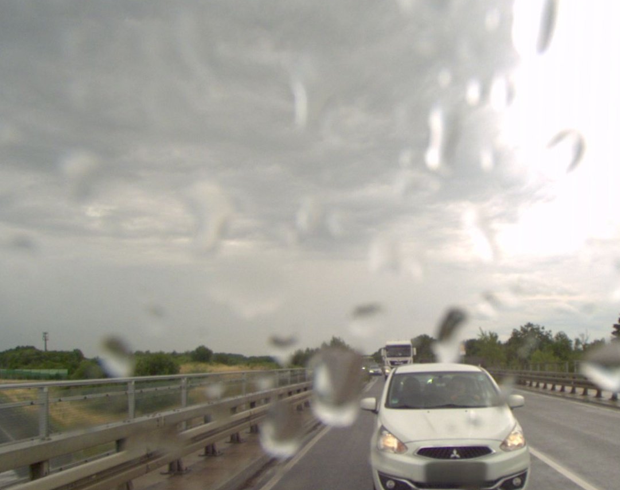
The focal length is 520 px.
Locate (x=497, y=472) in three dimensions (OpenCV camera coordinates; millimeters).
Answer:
(1853, 2195, 4637)

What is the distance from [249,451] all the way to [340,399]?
43.1 ft

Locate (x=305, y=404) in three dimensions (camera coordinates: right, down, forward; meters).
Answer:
(-0.09, 4.60, 14.88)

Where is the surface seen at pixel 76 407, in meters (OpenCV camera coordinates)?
(-2.82, 2.00, 6.63)

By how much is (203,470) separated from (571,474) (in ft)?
17.6

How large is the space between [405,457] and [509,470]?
1.14 m

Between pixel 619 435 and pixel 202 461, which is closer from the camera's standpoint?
pixel 202 461

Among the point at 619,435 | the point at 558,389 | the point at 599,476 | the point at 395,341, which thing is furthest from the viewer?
the point at 395,341

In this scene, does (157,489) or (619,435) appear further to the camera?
(619,435)

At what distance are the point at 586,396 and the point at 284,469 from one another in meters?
14.6

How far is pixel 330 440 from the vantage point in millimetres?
10387

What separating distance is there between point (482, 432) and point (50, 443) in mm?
4864

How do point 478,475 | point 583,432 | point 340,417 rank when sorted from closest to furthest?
point 478,475 → point 583,432 → point 340,417

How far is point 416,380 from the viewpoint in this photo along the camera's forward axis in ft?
21.4

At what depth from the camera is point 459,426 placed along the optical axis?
17.2ft

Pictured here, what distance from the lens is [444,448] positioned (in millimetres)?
4837

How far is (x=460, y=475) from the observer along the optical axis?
465 cm

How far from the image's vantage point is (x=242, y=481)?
6862 mm

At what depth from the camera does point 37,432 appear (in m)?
5.95

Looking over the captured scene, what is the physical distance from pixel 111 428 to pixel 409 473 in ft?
15.0

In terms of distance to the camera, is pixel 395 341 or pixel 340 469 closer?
pixel 340 469

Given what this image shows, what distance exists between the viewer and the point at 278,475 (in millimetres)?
7451

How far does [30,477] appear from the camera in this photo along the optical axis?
4166 millimetres
